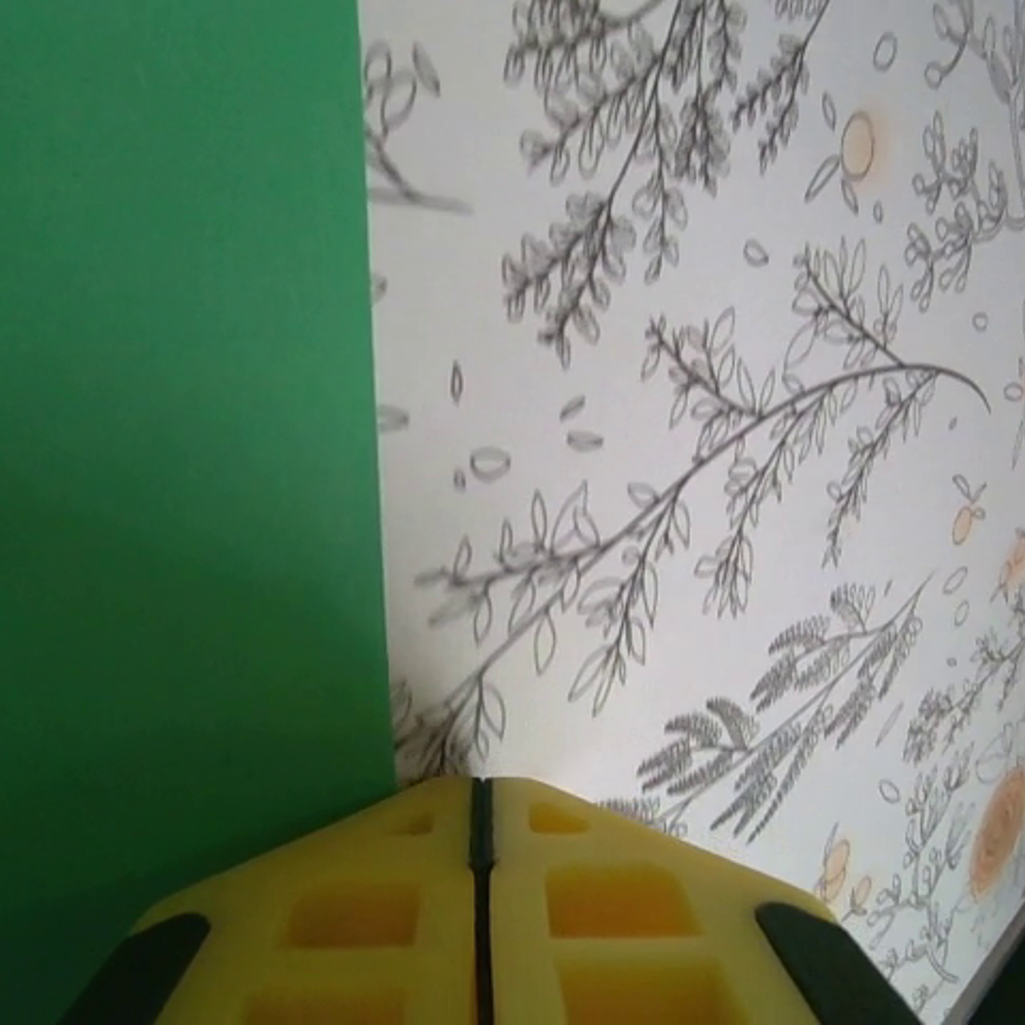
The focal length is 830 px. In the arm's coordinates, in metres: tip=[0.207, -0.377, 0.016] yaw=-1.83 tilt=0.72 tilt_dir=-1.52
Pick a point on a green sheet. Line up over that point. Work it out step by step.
Green sheet: at (80, 645)
Spot straight below the gripper: (474, 814)
Error right in the image ≈ -0.040 m
Error up in the image ≈ 0.032 m
Image right, in the arm's axes = (cos(yaw), sin(yaw)) = (cos(-1.83), sin(-1.83)) = (-0.256, -0.967)
Image up, in the arm's axes = (-sin(yaw), cos(yaw)) = (0.967, -0.256)
Move = error right × image right + error up × image up = -0.040 × (-0.256, -0.967) + 0.032 × (0.967, -0.256) = (0.041, 0.030) m
Target = tip + move = (0.207, -0.377) + (0.041, 0.030) = (0.248, -0.347) m
Length of the move = √(0.041² + 0.030²) = 0.051 m
Lined up before the move (within 0.02 m)? 0.051 ≥ 0.02, so no
